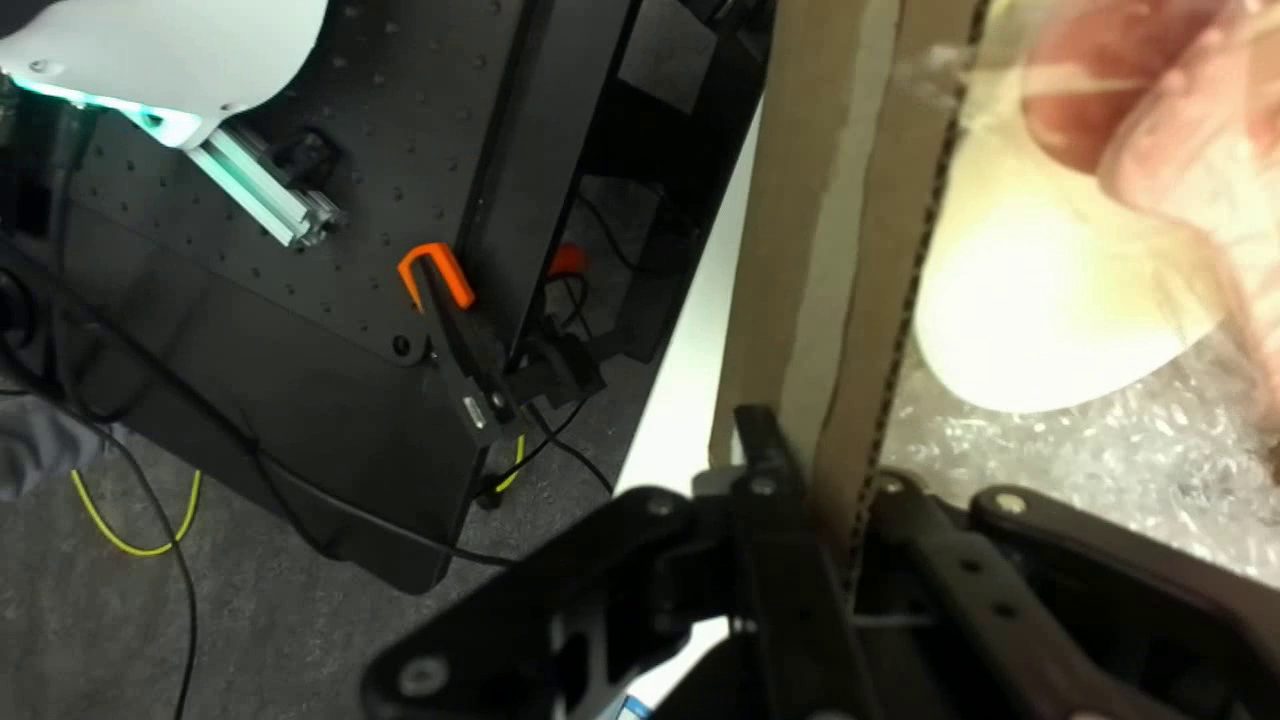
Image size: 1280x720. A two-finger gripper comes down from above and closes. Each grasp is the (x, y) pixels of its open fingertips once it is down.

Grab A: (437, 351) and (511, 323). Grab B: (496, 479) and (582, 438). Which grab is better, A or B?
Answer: A

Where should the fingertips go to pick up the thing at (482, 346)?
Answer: [[413, 311], [483, 266]]

